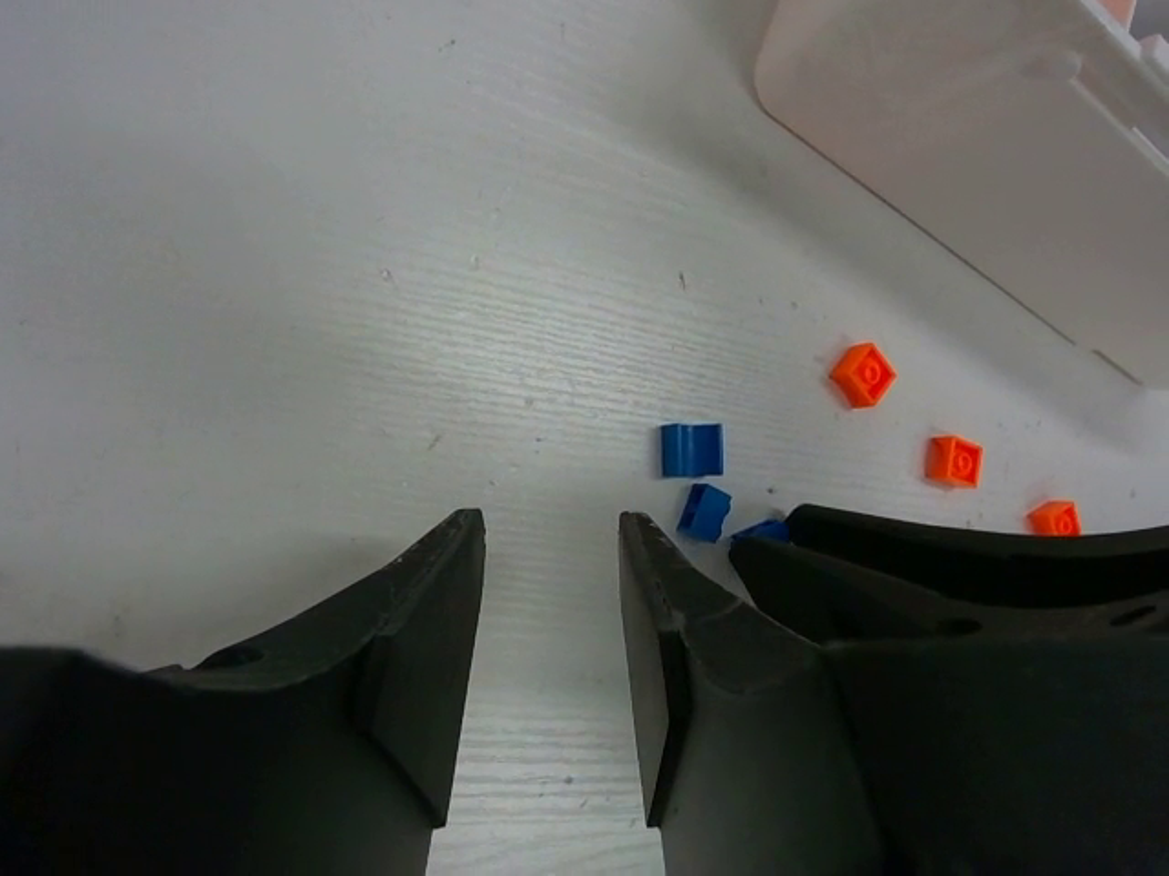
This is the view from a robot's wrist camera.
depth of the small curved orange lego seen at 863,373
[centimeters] 24.0 centimeters.
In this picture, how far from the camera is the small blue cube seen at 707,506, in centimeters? 21.4 centimeters.
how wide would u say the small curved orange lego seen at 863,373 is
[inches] 0.7 inches.
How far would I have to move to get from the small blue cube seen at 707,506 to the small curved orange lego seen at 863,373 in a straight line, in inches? 3.0 inches.
